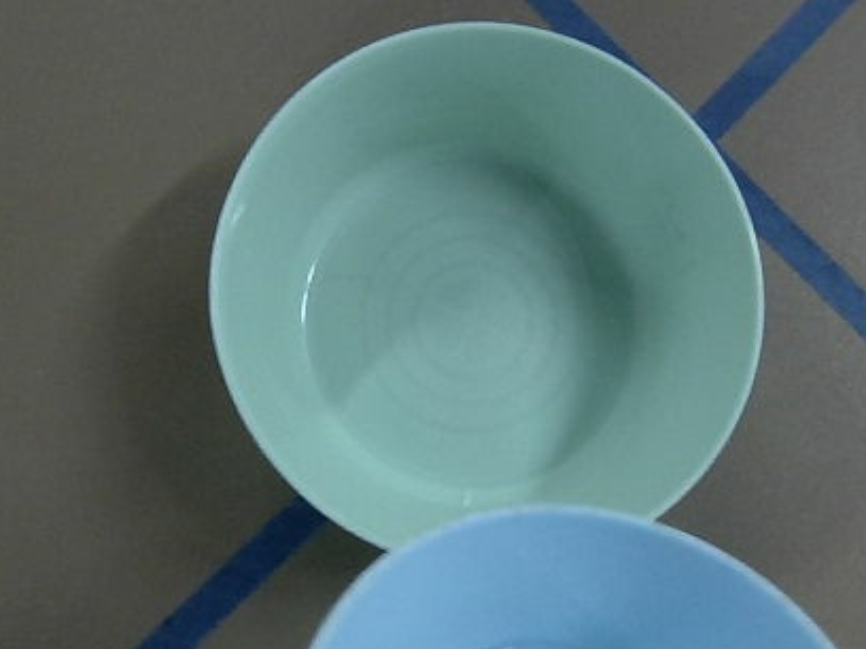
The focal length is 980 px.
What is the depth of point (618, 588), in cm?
15.2
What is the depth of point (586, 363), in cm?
24.8
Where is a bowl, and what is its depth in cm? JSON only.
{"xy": [487, 272], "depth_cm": 25.1}
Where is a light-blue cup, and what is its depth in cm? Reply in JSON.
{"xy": [533, 639], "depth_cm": 16.1}
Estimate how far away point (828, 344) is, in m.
0.262
